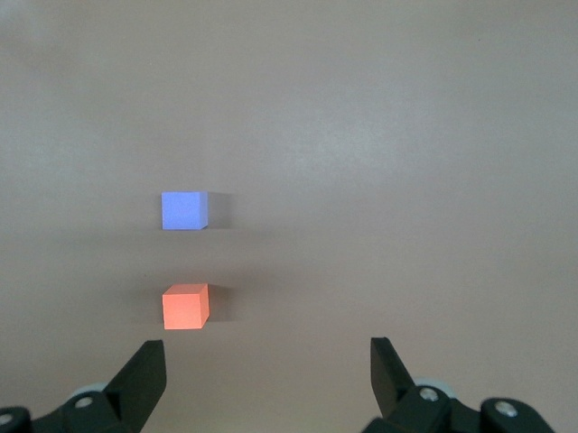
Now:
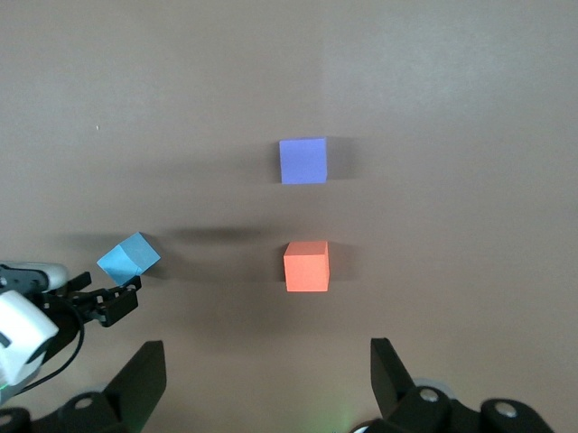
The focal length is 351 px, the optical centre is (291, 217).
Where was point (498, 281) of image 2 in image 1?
[354, 320]
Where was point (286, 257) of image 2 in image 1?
[165, 296]
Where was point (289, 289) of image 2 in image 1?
[166, 327]
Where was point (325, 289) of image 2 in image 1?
[201, 326]
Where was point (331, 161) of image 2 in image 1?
[211, 212]
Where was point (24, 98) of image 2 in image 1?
out of view
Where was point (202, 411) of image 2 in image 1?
out of view
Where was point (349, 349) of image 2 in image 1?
[228, 390]
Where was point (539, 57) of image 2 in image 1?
[367, 142]
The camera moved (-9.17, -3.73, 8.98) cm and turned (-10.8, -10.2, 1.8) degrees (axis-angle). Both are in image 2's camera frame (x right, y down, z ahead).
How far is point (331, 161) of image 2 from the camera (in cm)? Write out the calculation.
Same point in image 1: (211, 212)
Lens distortion: small
Corrected for the turn = (211, 212) rotated by (10.8, 10.2, -1.8) degrees = (273, 147)
Parallax in x = 273 - 331 = -58 px
Pixels from centre = 273 - 291 = -18 px
Depth = (focal length × move right - pixels from centre × move ahead) / parallax = (351 × (-9.17) - (-18) × 8.98) / (-58) = (-3218.67 - (-161.64)) / (-58) = -3057.03 / (-58) = 52.7 cm
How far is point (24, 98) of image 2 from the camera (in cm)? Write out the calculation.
Same point in image 1: out of view, so can't triangulate
Depth by eye ≈ 57.0 cm
